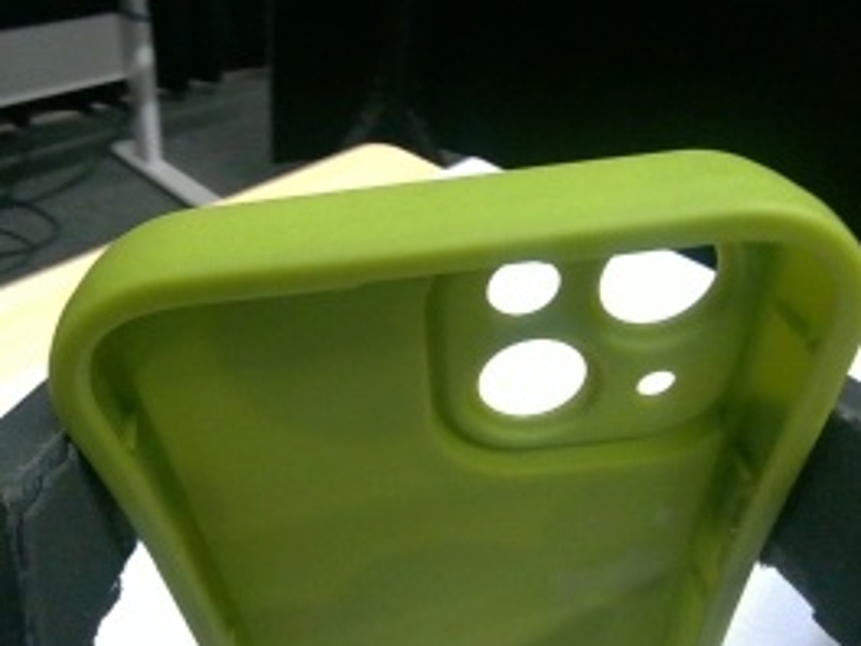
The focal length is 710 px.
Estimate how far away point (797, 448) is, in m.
0.076
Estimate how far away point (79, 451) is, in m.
0.071
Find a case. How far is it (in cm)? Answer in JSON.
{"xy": [373, 484], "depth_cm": 8.5}
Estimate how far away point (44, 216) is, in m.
1.602
